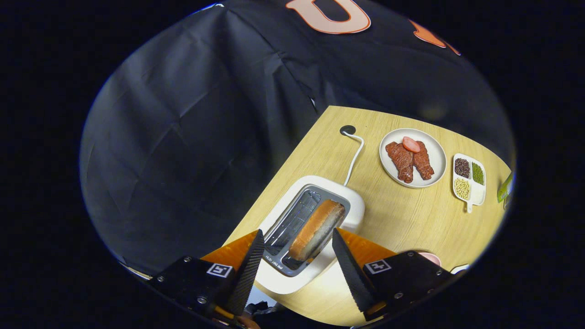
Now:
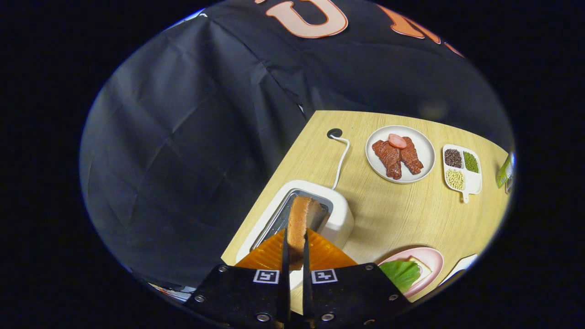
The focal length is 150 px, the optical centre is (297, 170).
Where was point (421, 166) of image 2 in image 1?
[432, 172]
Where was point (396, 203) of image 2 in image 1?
[404, 206]
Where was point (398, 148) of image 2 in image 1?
[411, 152]
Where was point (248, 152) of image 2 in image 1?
[256, 143]
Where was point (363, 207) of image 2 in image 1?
[372, 208]
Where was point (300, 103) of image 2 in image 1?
[313, 97]
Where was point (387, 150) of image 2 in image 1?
[400, 152]
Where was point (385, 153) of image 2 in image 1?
[398, 155]
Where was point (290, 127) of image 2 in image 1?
[300, 120]
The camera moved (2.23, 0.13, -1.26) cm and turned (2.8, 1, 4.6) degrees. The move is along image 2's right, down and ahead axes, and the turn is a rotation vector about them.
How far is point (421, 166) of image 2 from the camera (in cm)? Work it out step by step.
Same point in image 1: (432, 172)
Lens distortion: too large to triangulate
Depth by eye ~ 28.4 cm
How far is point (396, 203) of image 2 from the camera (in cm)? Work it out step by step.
Same point in image 1: (404, 206)
Lens distortion: too large to triangulate
Depth by eye ~ 29.2 cm
